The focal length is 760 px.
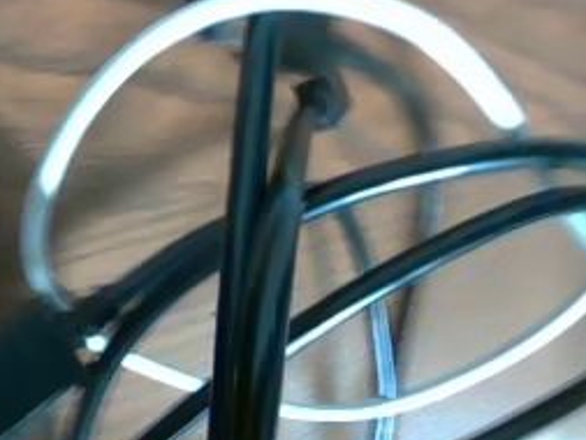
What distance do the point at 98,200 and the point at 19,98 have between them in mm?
24

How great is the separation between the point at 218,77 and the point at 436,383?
150 mm

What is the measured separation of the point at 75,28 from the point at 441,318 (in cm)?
17.7

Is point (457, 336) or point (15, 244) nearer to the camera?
point (15, 244)

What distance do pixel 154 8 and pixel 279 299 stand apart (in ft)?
0.221

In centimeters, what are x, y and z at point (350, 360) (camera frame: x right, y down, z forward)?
(1.6, 4.0, 21.4)

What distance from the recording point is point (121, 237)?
134mm

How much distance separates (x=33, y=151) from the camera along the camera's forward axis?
4.55 inches

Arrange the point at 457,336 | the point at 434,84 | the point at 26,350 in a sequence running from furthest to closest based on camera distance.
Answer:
1. the point at 457,336
2. the point at 434,84
3. the point at 26,350

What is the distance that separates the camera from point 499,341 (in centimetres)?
31.6

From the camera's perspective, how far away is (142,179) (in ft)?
0.447

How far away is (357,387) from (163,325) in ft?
0.295

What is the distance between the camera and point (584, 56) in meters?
0.366

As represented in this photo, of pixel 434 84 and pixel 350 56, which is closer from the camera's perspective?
pixel 350 56

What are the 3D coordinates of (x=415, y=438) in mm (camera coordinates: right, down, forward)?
(42, 76, 263)

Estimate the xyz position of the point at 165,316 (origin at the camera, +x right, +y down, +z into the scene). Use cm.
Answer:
(-2.5, 1.9, 14.5)

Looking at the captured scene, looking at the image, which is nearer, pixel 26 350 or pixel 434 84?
pixel 26 350

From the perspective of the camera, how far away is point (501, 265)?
1.001 feet

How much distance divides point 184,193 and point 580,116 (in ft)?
0.924

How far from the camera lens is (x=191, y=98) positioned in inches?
5.67

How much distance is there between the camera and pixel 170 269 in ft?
0.450

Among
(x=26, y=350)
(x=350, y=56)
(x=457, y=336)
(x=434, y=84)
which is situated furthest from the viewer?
(x=457, y=336)

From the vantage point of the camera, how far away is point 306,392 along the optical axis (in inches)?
7.70
